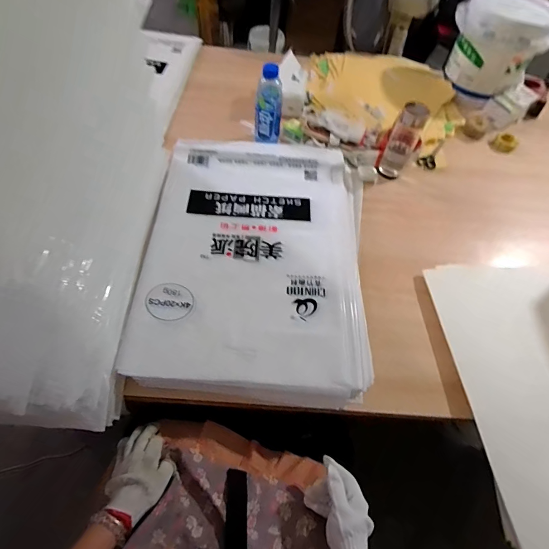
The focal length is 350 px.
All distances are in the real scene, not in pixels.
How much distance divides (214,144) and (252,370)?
0.56m

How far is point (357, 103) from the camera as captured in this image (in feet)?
3.35

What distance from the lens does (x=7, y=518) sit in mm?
1101

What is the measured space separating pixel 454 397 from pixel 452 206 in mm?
535

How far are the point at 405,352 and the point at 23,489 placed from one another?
126.7 centimetres

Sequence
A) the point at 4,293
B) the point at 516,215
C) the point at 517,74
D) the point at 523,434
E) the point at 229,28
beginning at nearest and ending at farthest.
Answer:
the point at 4,293
the point at 523,434
the point at 516,215
the point at 517,74
the point at 229,28

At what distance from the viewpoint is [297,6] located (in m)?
1.96

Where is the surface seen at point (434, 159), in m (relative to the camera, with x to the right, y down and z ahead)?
(0.446, -0.320, 0.982)

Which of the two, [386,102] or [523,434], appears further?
[386,102]

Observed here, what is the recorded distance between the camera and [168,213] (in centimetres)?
76.9

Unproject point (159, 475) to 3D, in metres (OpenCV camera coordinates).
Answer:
(-0.182, 0.319, 0.558)

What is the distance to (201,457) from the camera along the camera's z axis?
610mm

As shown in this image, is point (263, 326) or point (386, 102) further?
point (386, 102)

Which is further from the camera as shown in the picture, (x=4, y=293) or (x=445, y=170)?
(x=445, y=170)

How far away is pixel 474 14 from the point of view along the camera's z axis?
39.72 inches

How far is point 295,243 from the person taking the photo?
751 mm

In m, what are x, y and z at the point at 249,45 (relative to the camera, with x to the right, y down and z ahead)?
(-0.156, -1.453, 2.233)

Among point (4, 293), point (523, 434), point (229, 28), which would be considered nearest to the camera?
point (4, 293)

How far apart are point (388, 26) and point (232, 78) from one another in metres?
0.60

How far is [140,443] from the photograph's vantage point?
1.919ft

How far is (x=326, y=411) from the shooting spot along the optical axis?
61.2 cm

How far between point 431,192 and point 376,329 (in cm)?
46.6

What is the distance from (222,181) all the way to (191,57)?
0.56 m
